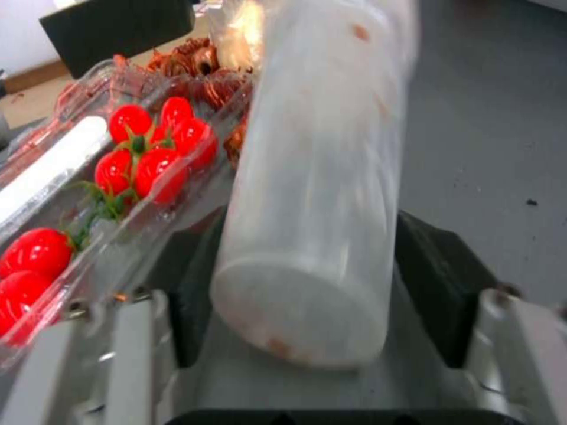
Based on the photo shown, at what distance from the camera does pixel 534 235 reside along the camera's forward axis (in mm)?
124

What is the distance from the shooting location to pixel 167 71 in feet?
1.018

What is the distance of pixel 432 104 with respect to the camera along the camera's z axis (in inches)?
7.88

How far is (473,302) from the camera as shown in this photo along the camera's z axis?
0.080m

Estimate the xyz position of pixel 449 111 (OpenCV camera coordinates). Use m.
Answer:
(0.110, -0.051, 0.191)

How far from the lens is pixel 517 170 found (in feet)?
0.484

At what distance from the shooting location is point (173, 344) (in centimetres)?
8.1

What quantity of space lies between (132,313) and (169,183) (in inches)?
4.62

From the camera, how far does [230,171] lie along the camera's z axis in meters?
0.208

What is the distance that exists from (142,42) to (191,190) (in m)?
0.427

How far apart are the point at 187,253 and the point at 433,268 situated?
0.080 m

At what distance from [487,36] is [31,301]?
340 mm

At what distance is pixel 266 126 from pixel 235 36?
0.196 m

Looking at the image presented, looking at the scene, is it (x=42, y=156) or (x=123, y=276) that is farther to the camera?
(x=42, y=156)

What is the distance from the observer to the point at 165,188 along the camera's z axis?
178 millimetres

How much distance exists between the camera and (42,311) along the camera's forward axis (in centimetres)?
13.6

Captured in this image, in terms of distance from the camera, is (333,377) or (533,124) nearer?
(333,377)

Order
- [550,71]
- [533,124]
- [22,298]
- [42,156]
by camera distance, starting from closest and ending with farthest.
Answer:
1. [22,298]
2. [533,124]
3. [550,71]
4. [42,156]

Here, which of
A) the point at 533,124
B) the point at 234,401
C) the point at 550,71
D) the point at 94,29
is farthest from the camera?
the point at 94,29

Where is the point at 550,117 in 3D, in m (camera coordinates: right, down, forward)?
(0.153, -0.041, 0.163)

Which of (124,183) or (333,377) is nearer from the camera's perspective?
(333,377)

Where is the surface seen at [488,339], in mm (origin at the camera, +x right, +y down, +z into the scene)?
(55, 26, 77)

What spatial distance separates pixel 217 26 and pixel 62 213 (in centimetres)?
18.1
